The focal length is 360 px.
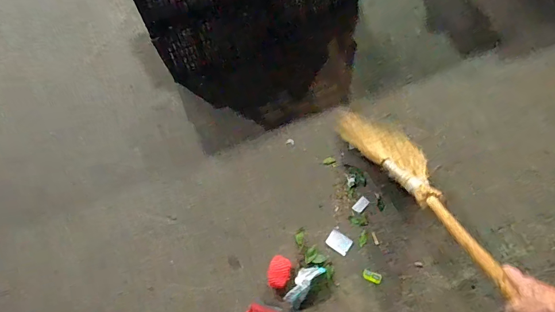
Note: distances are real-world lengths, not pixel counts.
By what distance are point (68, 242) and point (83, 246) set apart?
0.196 ft

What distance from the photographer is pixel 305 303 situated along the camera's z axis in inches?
48.41

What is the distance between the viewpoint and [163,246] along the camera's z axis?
1355mm

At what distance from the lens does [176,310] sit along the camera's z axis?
51.32 inches

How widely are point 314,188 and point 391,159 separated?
1.051ft

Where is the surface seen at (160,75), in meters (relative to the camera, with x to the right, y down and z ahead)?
(-0.516, -0.357, 1.588)

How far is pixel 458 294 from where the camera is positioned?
4.098ft

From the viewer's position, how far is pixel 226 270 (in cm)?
131.7

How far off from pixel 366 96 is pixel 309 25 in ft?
1.32

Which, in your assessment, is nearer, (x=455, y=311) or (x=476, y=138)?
(x=455, y=311)

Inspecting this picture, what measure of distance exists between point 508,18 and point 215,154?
1.55 metres

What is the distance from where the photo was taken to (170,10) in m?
1.40

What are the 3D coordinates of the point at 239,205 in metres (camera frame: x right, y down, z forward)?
(-0.145, 0.192, 1.387)

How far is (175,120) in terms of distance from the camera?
1.52m

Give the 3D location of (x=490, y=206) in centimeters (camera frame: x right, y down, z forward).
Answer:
(84.5, 20.0, 142.8)

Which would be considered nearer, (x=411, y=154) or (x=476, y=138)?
(x=411, y=154)

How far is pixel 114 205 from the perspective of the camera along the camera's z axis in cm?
140.8

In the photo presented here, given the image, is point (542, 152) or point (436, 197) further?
point (542, 152)

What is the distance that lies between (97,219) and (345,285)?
0.97 metres

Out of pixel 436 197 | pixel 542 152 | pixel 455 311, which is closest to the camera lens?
pixel 436 197

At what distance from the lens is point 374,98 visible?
1.57 m

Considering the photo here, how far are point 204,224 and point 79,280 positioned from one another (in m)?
0.49

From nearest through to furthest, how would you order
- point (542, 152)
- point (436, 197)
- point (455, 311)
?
point (436, 197) < point (455, 311) < point (542, 152)
